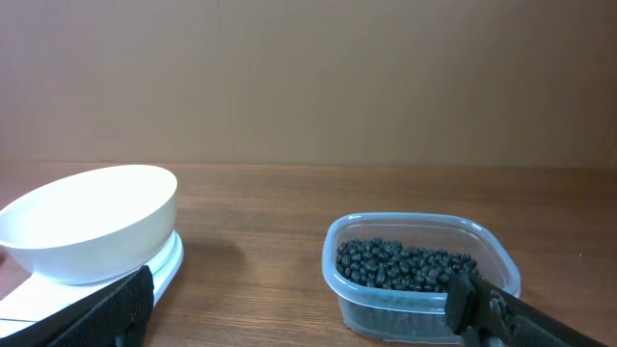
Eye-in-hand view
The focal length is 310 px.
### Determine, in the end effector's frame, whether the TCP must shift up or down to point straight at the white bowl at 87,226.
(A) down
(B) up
(A)

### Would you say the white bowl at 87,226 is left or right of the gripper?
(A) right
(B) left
(B)

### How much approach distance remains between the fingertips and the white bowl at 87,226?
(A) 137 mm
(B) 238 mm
(B)

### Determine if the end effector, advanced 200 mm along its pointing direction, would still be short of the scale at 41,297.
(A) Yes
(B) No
(B)

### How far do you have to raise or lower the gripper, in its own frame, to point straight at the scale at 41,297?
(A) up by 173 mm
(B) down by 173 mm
(B)

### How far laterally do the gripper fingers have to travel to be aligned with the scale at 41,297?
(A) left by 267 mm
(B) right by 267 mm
(A)

